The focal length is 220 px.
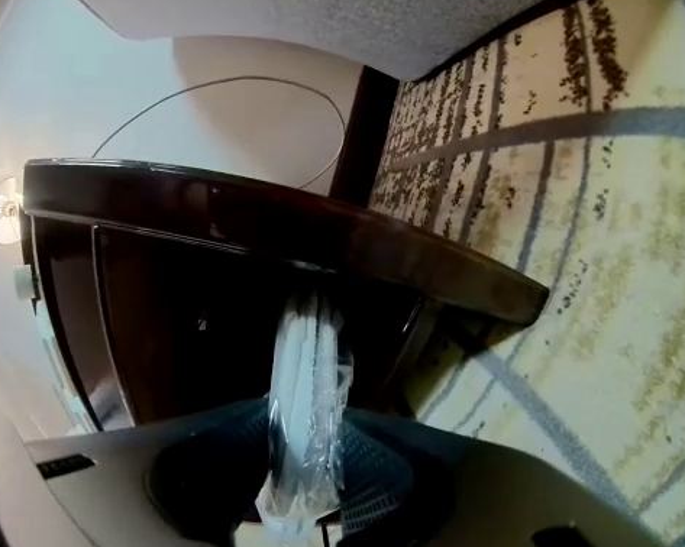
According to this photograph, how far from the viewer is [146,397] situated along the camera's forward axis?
0.409 feet

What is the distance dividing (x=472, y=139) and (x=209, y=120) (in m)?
0.607

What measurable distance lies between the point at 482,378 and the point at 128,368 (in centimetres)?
30.2

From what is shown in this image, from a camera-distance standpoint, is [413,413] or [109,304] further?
[413,413]

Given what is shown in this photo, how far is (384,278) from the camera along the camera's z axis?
11.7cm

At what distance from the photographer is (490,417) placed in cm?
15.6

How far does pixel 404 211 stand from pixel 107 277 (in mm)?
424

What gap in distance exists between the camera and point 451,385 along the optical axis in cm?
21.0

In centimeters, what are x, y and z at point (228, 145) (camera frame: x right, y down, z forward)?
(-29.2, -35.3, 49.6)

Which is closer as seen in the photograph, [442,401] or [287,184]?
[442,401]

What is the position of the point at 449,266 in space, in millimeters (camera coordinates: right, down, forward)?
(59, -4, 118)

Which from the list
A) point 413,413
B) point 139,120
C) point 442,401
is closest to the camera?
point 442,401

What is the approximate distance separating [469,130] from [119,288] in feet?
1.352

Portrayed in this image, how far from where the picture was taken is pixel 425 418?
222 mm

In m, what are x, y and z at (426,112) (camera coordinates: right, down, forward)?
(0.174, -0.315, 0.381)

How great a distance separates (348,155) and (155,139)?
21.65 inches

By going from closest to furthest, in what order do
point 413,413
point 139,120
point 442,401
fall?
1. point 442,401
2. point 413,413
3. point 139,120

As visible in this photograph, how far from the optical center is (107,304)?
0.277 ft

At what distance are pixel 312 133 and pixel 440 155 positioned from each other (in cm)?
37.3

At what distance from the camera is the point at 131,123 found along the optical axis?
0.392 metres

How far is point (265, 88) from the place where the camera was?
1.558 feet

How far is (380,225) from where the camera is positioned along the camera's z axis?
102mm
